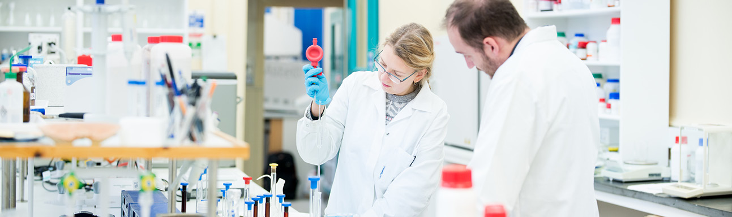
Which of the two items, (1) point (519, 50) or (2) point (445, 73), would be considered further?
(2) point (445, 73)

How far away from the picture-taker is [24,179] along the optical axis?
9.31ft

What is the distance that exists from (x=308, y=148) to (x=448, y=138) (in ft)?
7.62

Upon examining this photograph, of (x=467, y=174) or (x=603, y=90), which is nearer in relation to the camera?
(x=467, y=174)

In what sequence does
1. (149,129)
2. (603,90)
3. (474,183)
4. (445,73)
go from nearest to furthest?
(149,129)
(474,183)
(603,90)
(445,73)

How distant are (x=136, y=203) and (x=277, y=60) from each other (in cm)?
525

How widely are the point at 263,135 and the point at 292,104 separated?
0.57 metres

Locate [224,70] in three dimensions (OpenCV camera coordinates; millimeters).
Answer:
(-1059, -282, 4742)

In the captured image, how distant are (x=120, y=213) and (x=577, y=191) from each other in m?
1.52

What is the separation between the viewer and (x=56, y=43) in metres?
4.24

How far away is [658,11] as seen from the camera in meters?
3.15

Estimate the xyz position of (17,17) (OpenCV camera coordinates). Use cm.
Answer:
(-239, -63, 434)

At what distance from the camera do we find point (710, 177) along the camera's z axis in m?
2.70

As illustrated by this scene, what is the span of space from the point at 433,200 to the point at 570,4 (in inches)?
54.5

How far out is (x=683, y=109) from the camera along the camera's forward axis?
10.4 ft

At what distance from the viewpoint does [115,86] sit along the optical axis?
1465 mm

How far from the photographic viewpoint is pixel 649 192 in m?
2.75

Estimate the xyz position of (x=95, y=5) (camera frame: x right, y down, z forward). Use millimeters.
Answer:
(-608, -232, 1426)

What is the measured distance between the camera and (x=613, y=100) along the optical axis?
3.25 m

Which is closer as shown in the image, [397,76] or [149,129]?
[149,129]

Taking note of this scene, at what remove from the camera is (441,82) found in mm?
4441

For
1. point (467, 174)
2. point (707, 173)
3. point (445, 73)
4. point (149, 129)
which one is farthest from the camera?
point (445, 73)

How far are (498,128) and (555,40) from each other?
13.9 inches
